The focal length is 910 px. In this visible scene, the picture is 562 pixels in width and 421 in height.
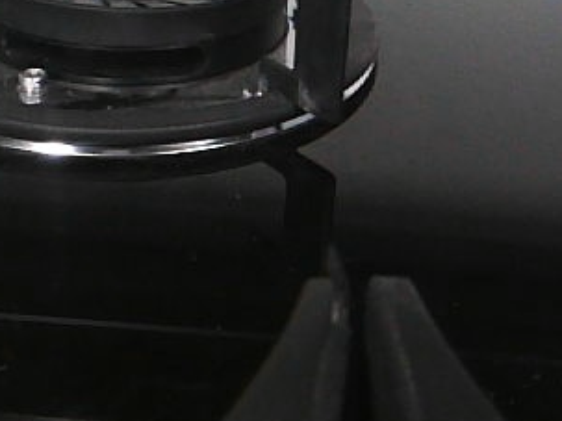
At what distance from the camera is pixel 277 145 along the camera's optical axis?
11.03 inches

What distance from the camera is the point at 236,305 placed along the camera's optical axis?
222 mm

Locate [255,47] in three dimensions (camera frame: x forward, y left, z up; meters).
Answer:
(0.310, 0.009, 0.056)

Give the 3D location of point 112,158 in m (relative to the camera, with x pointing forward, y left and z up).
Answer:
(0.268, 0.048, 0.015)

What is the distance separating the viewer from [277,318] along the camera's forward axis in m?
0.22

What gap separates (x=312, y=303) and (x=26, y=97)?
202 mm

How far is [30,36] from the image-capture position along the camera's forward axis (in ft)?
0.96

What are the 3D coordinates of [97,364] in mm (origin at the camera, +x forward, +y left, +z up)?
(205, 38, -32)

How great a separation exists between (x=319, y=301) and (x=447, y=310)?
0.409ft

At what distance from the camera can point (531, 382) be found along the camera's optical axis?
202mm

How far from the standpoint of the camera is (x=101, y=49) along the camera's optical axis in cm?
28.5

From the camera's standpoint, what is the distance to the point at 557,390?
7.90 inches

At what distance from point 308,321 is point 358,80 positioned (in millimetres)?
224

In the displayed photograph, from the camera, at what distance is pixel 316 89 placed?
0.28 meters

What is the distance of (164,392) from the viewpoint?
199 millimetres

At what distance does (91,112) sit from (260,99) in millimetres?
50
